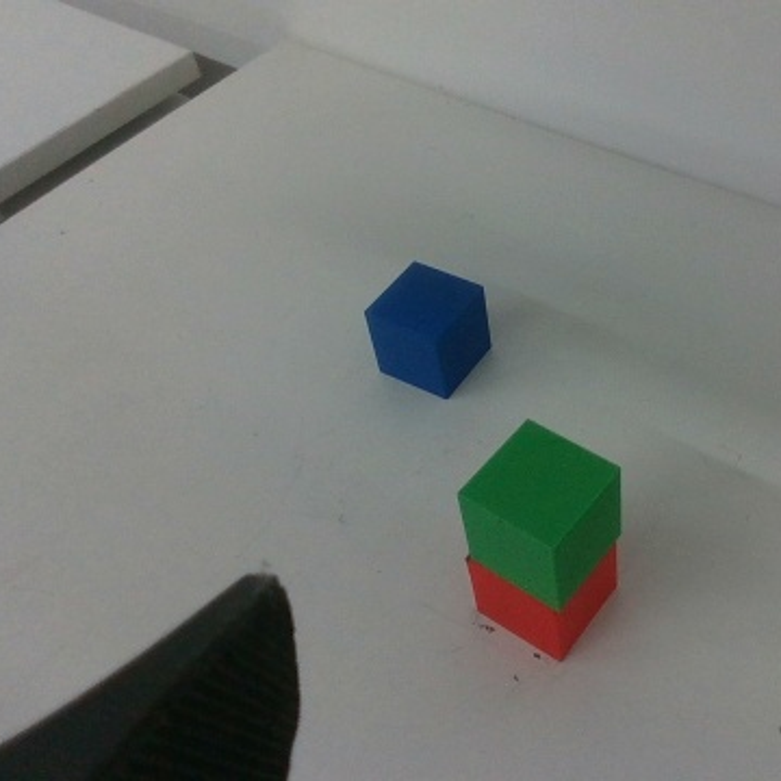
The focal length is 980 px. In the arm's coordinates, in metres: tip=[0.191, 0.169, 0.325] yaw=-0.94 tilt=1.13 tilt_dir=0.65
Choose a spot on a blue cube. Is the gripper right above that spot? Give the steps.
Blue cube: pixel (428, 328)
Where the gripper would land: below the image
Error right in the image ≈ -0.079 m
Error up in the image ≈ 0.340 m
Image right, in the arm's axes = (cos(yaw), sin(yaw)) = (cos(-0.94), sin(-0.94)) = (0.590, -0.808)
Image up, in the arm's axes = (-sin(yaw), cos(yaw)) = (0.808, 0.590)
Move = error right · image right + error up · image up = -0.079 · (0.590, -0.808) + 0.340 · (0.808, 0.590) = (0.228, 0.264) m
Goal = tip + move = (0.191, 0.169) + (0.228, 0.264) = (0.419, 0.433) m
Distance to move = √(0.228² + 0.264²) = 0.349 m
Lined up (within 0.02 m)? 0.349 ≥ 0.02, so no
